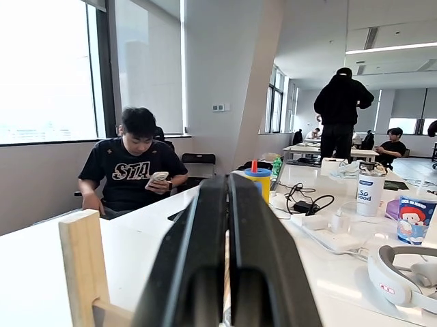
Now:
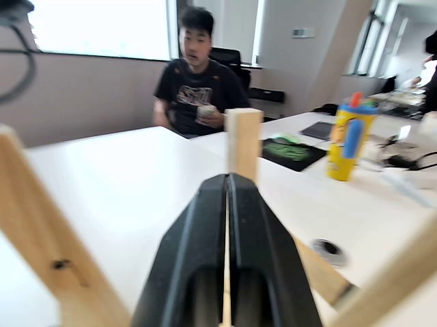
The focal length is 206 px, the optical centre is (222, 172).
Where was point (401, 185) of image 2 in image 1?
[303, 229]
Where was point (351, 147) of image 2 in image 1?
hidden
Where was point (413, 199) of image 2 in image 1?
[314, 240]
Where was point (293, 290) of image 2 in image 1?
on the gripper
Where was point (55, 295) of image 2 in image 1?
out of view
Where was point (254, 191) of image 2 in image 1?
on the gripper
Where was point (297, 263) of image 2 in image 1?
on the gripper
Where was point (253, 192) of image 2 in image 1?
on the gripper
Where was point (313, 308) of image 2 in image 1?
on the gripper
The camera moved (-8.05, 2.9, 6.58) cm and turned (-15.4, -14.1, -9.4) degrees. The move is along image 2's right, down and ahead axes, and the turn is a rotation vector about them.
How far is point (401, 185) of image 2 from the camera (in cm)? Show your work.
Same point in image 1: (303, 229)
Lens distortion: small
Without the rotation = (303, 229) rotated by (15.4, 14.1, 9.4) degrees = (356, 194)
Parallax in x = 356 - 401 = -45 px
Pixels from centre = 356 - 222 = 134 px
Depth = (focal length * move right - pixels from centre * move ahead) / parallax = (206 * (-8.05) - 134 * 6.58) / (-45) = (-1658.3 - 881.72) / (-45) = -2540.02 / (-45) = 56.4 cm
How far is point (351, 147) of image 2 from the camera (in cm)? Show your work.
Same point in image 1: hidden, so can't triangulate
Depth ≈ 53.8 cm
